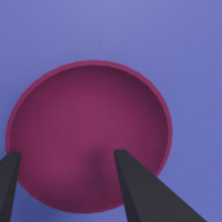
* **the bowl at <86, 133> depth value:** 14.3 cm
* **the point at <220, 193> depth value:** 20.3 cm
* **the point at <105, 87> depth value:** 13.2 cm
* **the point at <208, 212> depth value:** 20.7 cm
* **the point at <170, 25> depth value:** 14.1 cm
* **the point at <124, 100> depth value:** 14.0 cm
